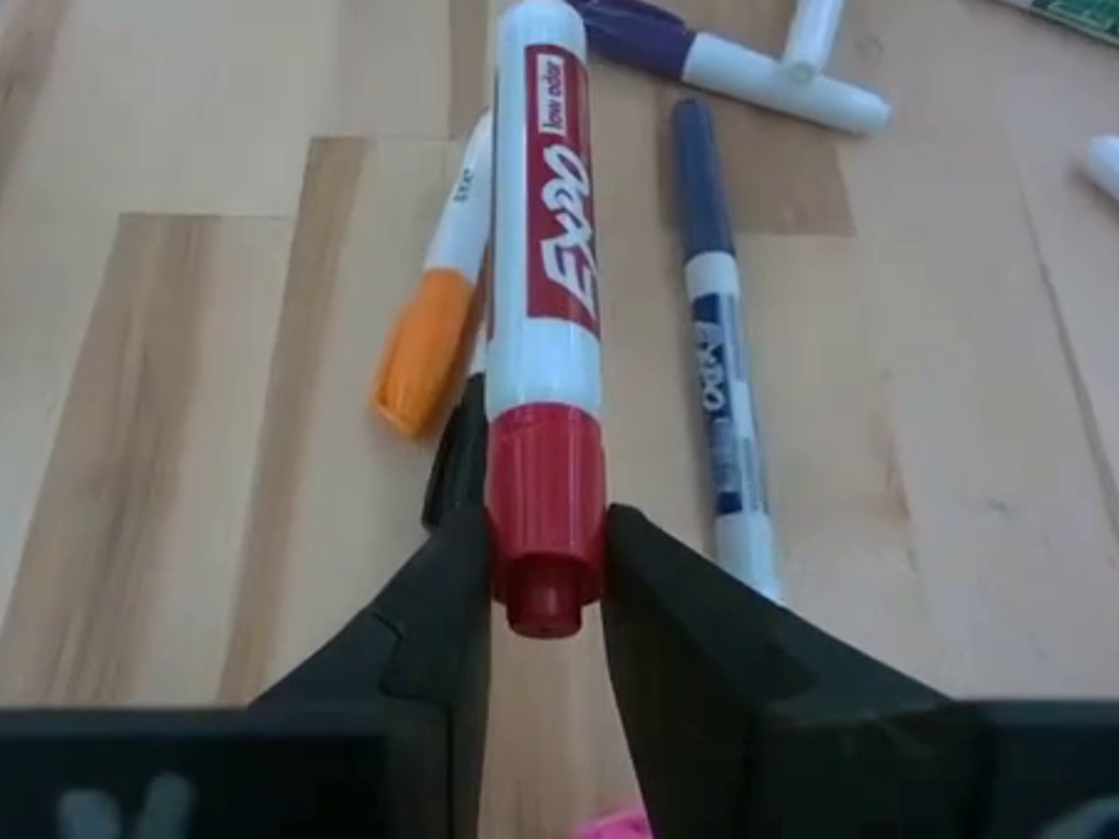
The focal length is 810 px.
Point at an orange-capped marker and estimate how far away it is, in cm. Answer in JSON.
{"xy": [427, 338], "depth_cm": 16.7}
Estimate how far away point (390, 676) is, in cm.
6.3
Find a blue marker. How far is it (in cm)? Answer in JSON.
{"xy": [743, 532], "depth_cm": 15.1}
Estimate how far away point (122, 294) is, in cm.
18.5
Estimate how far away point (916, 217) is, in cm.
19.3
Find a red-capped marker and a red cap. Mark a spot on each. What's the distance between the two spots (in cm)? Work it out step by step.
Red-capped marker: at (544, 353), depth ≈ 11.1 cm
Red cap: at (544, 455), depth ≈ 10.3 cm
Offset across the image ≈ 1.3 cm
Depth offset = 11.1 - 10.3 = 0.8 cm
Distance = √(offset across the image² + depth offset²) = √(1.3² + 0.8²) = 1.5 cm
